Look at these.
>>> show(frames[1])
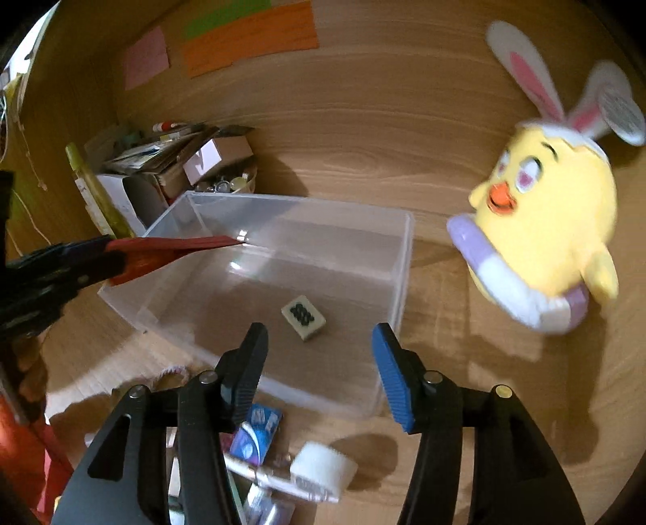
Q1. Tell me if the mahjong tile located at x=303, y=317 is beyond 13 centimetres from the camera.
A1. Yep.

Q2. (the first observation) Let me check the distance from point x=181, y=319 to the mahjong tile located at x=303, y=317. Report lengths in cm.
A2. Approx. 14.1 centimetres.

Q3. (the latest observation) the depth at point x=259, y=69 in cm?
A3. Approx. 22.8 centimetres.

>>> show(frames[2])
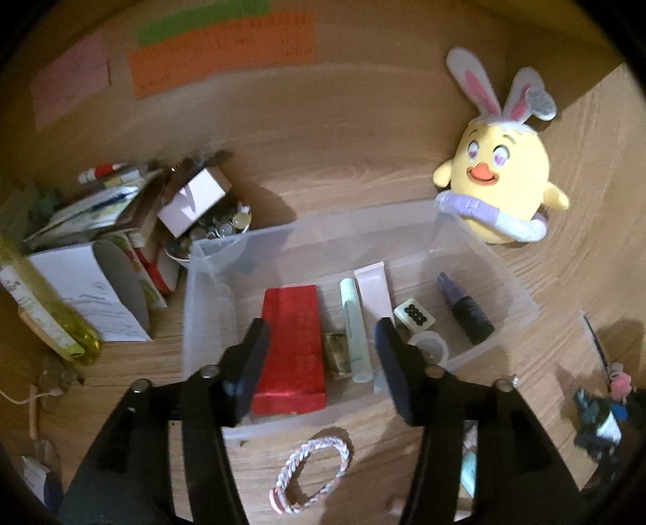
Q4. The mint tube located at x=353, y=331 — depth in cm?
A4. Approx. 19.5 centimetres.

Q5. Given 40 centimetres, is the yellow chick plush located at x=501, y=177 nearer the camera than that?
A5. Yep.

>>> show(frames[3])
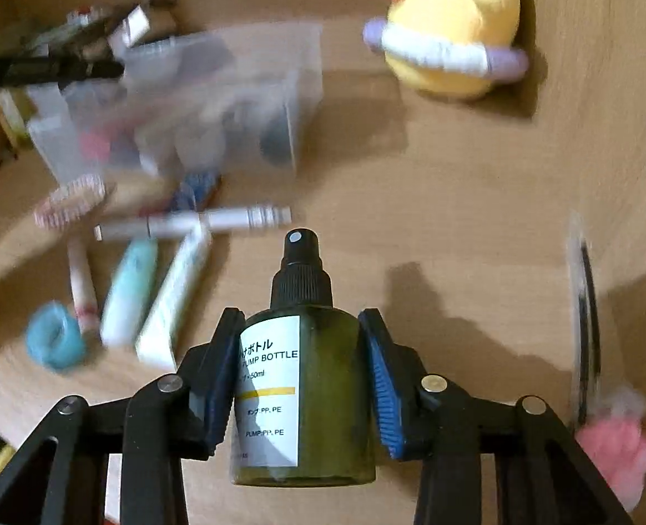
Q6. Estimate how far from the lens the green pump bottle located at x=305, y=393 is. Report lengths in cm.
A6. Approx. 8.2 centimetres.

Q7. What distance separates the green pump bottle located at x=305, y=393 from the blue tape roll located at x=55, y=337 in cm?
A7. Approx. 16.8 centimetres.

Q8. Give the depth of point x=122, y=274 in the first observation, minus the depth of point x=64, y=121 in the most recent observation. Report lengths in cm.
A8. -6.0 centimetres.

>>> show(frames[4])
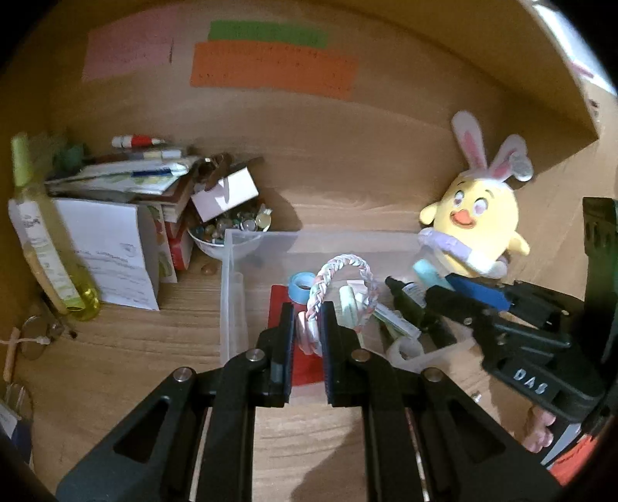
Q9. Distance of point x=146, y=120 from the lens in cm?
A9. Approx. 21.9 centimetres.

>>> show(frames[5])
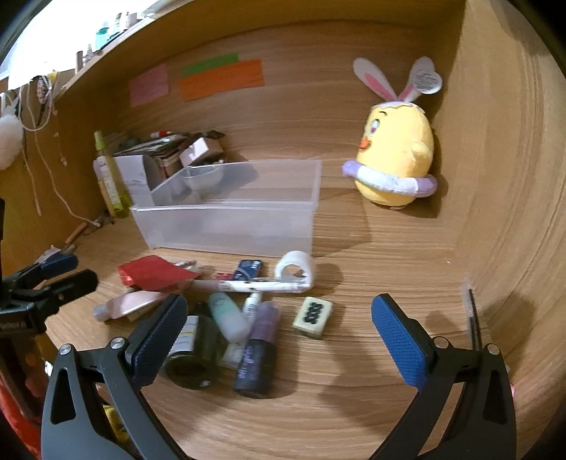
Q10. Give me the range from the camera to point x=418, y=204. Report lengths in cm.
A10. Approx. 33.5 centimetres.

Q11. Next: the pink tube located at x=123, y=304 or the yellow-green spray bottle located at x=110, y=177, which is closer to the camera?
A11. The pink tube.

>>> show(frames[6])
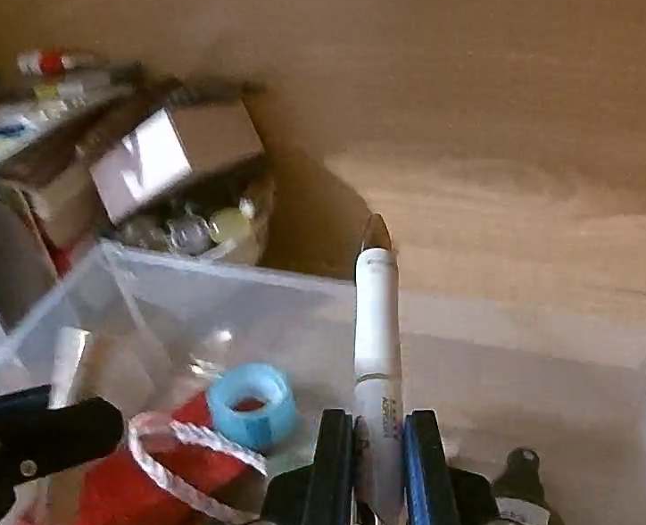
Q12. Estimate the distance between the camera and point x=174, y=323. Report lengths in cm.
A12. Approx. 27.0 centimetres.

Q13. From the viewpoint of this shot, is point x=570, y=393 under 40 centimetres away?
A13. Yep.

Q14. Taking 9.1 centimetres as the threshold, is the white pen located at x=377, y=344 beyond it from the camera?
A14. Yep.

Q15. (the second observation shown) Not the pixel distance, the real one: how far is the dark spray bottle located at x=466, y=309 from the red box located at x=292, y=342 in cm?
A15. Approx. 16.1 centimetres.

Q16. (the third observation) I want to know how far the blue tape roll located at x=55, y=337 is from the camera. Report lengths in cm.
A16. Approx. 15.3 centimetres.

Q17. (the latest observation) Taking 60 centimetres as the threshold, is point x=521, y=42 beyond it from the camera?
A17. Nope.

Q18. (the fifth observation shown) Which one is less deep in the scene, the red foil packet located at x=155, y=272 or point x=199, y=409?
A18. Point x=199, y=409.

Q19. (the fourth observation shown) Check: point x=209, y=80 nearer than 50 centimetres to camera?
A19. Yep.

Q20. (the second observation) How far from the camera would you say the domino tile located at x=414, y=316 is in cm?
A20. Approx. 20.8 centimetres.

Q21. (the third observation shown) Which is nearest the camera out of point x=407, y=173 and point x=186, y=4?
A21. Point x=407, y=173.

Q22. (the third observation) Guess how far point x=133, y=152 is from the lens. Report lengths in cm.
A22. Approx. 23.3 centimetres.

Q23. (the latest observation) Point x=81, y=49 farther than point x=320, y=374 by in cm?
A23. Approx. 9.9 centimetres.

